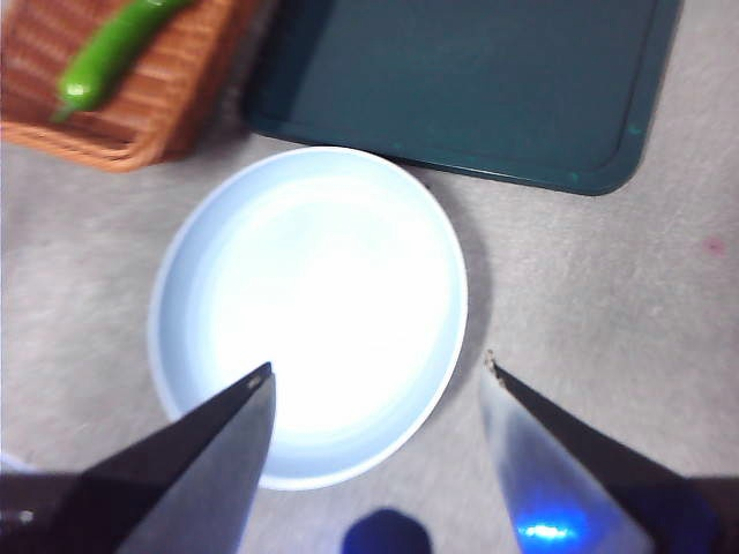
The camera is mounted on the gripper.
Between the surface at (408, 195) and the surface at (237, 107), the one that comes first in depth is the surface at (408, 195).
The surface at (17, 354) sits 38.7 cm from the camera.
From where the picture was taken, the surface at (171, 111) is about 31.8 cm away.
